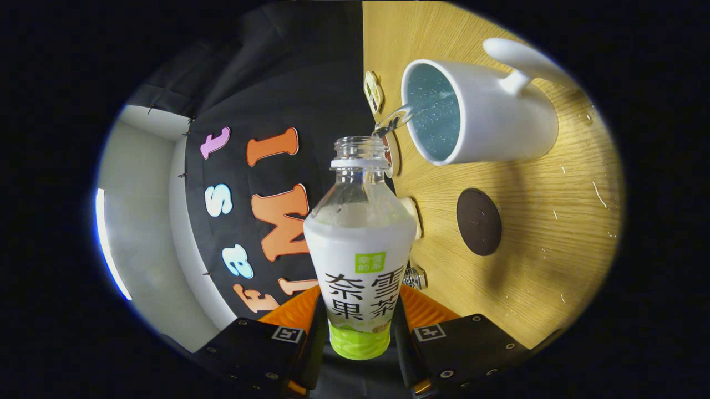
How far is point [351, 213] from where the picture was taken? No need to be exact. about 80 millimetres
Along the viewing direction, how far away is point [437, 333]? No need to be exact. about 58 millimetres
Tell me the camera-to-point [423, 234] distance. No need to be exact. about 409 millimetres
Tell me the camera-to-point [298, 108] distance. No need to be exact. about 710 millimetres
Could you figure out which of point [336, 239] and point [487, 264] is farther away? point [487, 264]
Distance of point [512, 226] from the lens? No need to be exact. about 118 millimetres
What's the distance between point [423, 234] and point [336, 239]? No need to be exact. about 376 millimetres
